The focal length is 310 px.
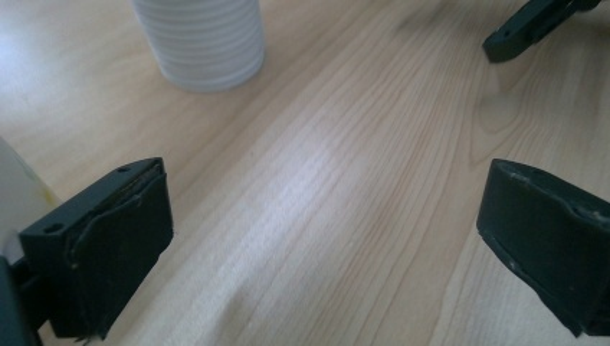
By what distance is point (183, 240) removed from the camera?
0.145 metres

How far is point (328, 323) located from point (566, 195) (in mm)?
95

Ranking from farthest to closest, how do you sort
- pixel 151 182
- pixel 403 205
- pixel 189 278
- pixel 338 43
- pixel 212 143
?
1. pixel 338 43
2. pixel 212 143
3. pixel 403 205
4. pixel 189 278
5. pixel 151 182

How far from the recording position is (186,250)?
14.3 centimetres

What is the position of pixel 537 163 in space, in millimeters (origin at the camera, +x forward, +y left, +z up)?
(173, -130, 5)

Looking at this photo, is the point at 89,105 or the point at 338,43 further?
the point at 338,43

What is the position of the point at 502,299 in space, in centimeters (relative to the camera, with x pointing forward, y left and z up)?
(13.3, -8.5, -5.4)

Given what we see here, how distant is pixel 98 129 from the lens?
0.598ft

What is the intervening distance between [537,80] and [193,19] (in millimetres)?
224

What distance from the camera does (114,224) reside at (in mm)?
66

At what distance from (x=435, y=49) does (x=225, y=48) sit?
15.2cm

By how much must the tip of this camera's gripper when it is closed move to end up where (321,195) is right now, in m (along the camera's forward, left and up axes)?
(0.048, 0.001, -0.009)

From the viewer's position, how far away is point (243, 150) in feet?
0.573

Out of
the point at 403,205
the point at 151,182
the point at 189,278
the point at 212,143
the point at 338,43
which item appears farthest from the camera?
the point at 338,43

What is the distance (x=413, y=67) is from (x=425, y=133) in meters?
0.061

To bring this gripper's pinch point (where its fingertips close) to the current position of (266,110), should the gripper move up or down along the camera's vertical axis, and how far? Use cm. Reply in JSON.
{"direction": "up", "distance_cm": 4.1}

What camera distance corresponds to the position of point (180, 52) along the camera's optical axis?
0.178 metres

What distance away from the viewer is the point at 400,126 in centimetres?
18.7

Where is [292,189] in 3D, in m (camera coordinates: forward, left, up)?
(0.161, 0.006, -0.008)

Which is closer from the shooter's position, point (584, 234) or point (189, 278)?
point (584, 234)

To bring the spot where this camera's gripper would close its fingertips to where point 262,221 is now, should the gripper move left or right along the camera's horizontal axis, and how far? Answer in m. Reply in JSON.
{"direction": "left", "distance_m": 0.030}

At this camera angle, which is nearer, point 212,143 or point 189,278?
point 189,278

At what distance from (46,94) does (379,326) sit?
0.236m

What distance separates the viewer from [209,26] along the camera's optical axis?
167 millimetres

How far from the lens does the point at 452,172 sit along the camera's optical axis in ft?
0.553

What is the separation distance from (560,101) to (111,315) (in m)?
0.258

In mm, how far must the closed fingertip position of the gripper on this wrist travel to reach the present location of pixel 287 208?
50
